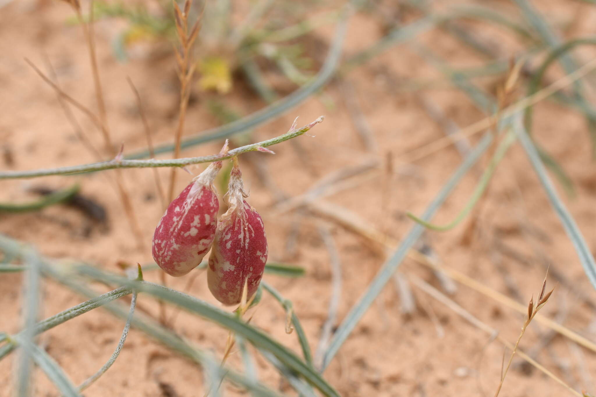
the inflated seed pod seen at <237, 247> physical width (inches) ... 0.4
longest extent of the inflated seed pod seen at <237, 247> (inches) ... 1.2
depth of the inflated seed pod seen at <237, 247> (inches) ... 6.0
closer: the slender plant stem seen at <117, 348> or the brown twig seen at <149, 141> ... slender plant stem
